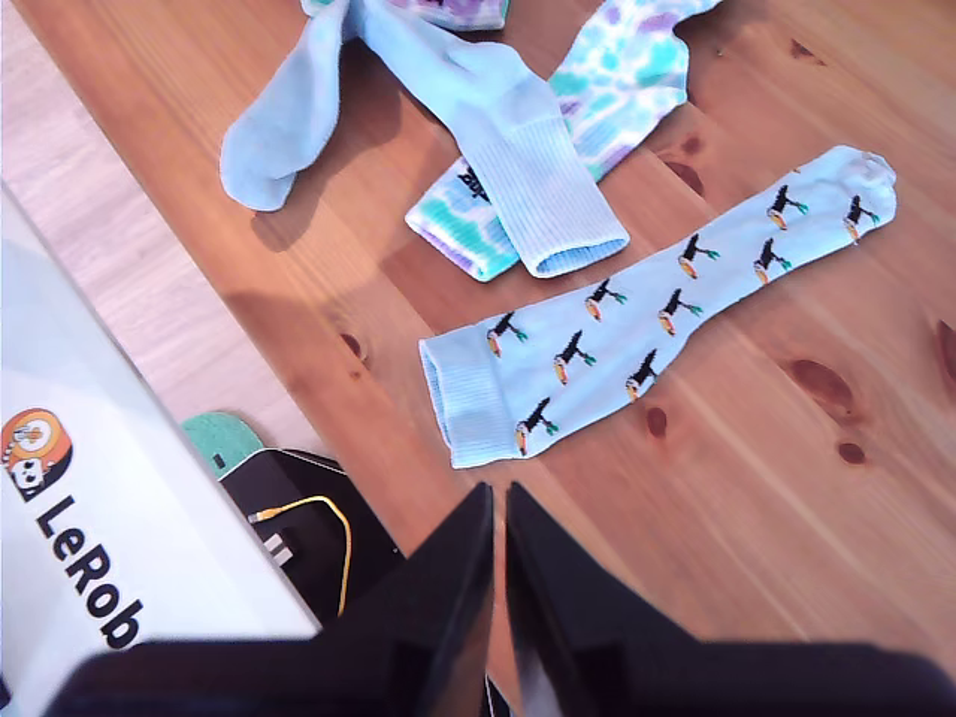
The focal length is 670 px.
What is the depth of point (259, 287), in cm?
40.9
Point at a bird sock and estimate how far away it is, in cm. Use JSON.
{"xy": [519, 380], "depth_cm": 37.4}
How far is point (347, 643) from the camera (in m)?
0.059
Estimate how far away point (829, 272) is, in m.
0.400
